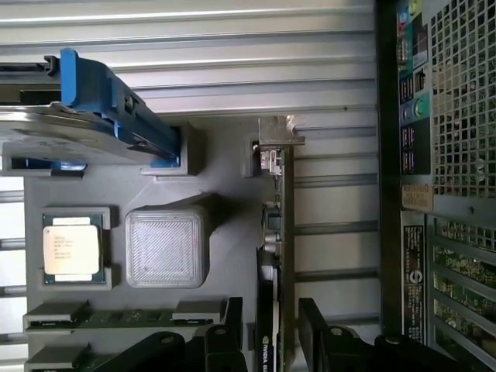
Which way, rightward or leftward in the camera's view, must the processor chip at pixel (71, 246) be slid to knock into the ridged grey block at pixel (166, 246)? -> rightward
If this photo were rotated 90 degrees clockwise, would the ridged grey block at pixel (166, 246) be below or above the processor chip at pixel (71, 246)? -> below
